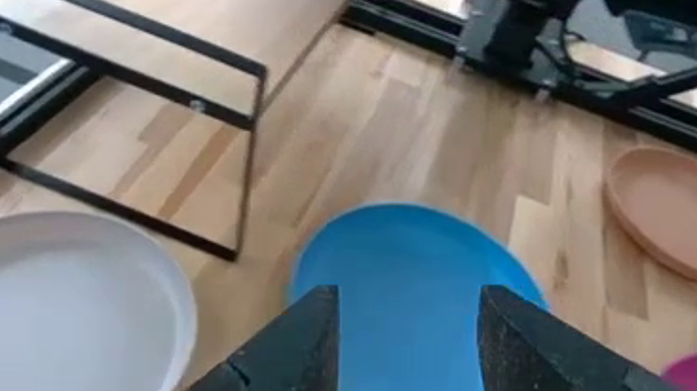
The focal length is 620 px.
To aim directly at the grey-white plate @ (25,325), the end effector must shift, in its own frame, down.
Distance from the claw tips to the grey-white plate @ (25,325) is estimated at 14.4 inches.
